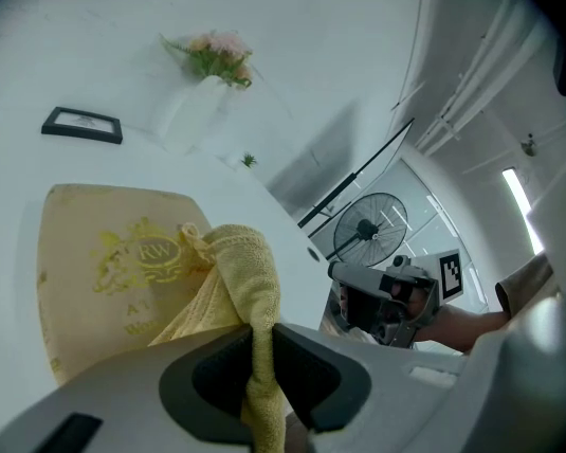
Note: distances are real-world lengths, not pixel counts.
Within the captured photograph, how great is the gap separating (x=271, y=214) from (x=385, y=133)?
2.17 meters

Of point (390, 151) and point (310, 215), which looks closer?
point (310, 215)

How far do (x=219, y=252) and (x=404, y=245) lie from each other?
3218 millimetres

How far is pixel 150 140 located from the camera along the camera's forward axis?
288 millimetres

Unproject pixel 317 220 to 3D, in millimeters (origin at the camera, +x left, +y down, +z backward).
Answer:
(-513, -88, -2352)

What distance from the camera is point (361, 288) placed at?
0.17 m

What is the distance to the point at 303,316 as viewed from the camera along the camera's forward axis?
0.884 feet

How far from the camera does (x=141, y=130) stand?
282mm

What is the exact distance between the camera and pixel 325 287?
1.465 ft

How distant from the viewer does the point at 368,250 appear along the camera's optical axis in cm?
155.2

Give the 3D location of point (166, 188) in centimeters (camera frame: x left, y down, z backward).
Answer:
(19.6, -6.9, -23.0)

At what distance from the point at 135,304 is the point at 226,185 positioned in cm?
40.6

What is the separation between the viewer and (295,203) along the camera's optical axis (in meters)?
1.68

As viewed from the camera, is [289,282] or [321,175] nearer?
[289,282]

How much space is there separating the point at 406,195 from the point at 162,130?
317.1cm

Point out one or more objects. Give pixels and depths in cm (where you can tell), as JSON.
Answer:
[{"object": "book", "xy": [99, 278]}, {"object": "floor fan", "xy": [370, 229], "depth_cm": 149.8}]

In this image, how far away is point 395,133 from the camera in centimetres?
206.9

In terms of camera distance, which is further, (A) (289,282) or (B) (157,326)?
(A) (289,282)
